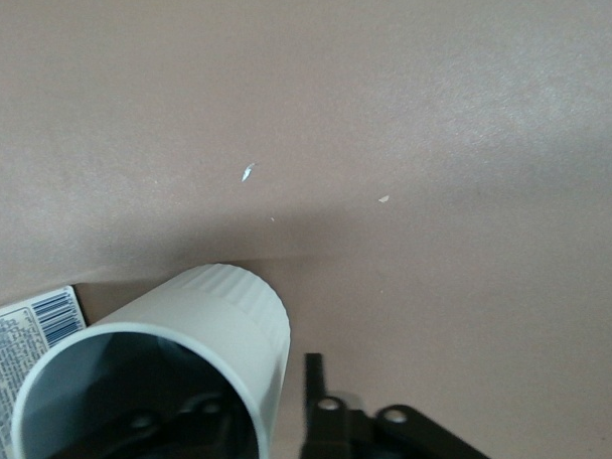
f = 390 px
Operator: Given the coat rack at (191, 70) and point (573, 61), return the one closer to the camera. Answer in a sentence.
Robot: There isn't a coat rack in this view.
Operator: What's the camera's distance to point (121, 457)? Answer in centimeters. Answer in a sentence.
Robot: Its depth is about 9.7 centimetres.
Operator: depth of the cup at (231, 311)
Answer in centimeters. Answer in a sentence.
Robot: I'd say 14.8 centimetres.
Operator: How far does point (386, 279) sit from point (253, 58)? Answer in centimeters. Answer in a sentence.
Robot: I get 12.4 centimetres.
